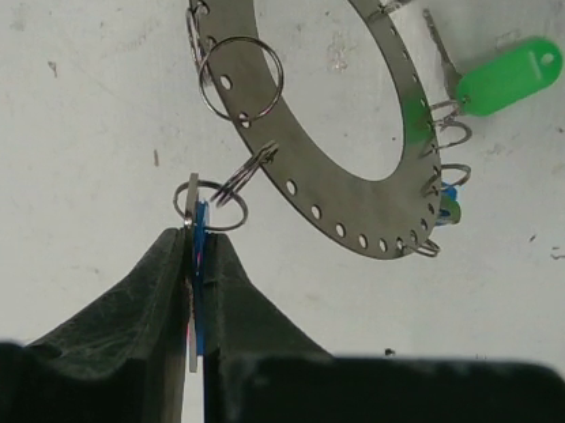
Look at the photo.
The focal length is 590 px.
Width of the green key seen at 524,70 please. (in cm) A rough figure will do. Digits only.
2
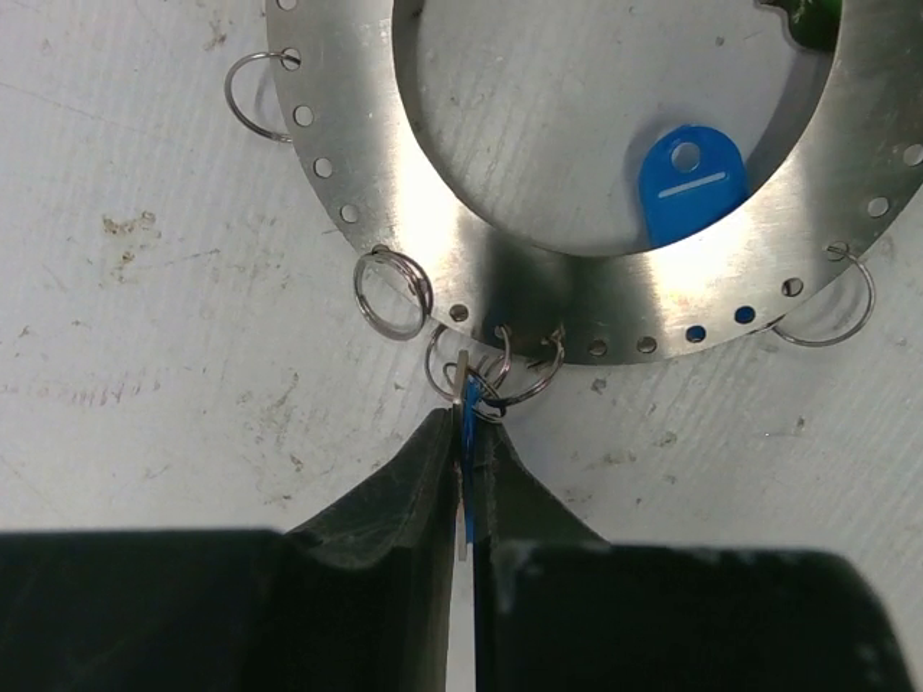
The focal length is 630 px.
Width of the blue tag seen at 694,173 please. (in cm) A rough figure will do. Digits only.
2
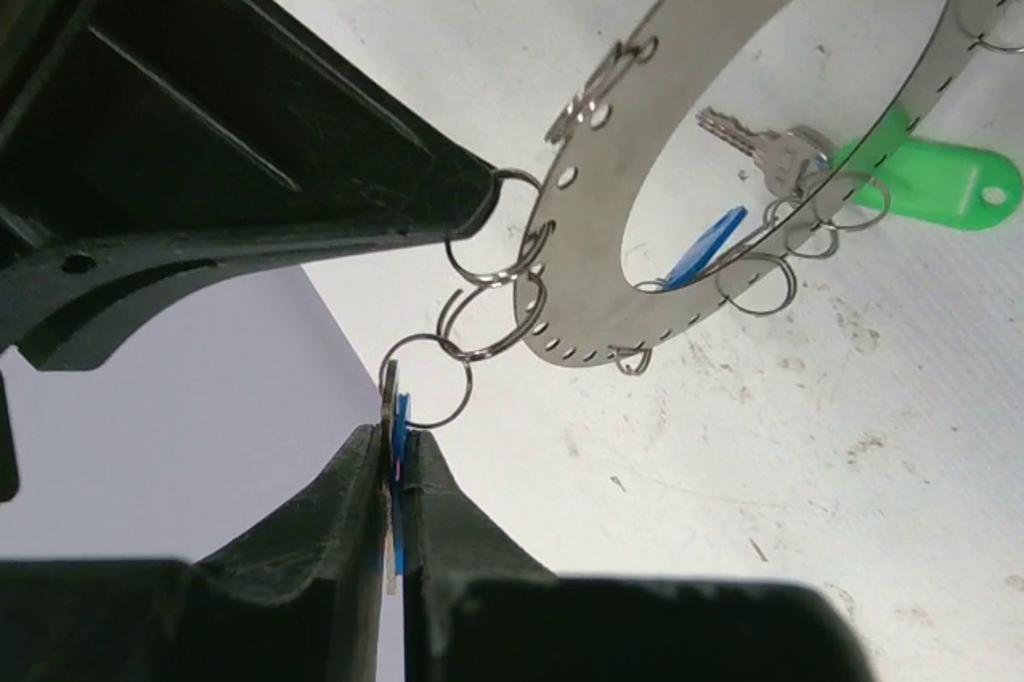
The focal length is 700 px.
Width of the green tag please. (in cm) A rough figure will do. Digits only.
2
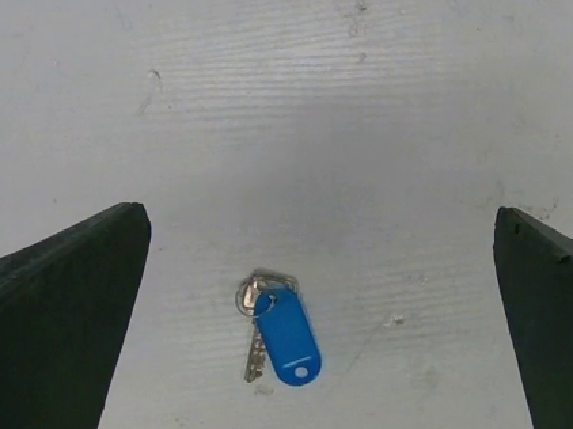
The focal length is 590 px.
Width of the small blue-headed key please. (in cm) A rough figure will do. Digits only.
2
